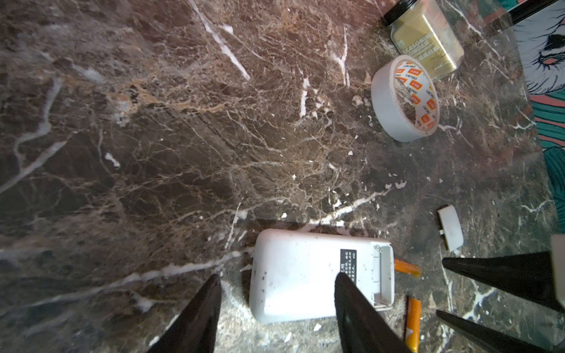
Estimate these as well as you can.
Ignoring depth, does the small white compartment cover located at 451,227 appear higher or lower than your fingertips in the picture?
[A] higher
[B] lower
[A]
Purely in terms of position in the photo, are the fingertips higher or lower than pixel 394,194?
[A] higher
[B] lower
[B]
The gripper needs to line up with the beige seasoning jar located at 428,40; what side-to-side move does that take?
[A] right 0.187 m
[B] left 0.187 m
[A]
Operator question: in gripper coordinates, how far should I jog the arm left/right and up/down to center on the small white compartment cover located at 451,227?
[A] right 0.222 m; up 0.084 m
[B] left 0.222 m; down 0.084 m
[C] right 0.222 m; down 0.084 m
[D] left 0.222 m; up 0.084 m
[C]
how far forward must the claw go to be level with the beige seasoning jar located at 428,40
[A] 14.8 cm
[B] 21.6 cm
[B]
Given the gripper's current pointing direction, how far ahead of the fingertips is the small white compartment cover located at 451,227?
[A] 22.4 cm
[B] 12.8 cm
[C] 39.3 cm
[B]
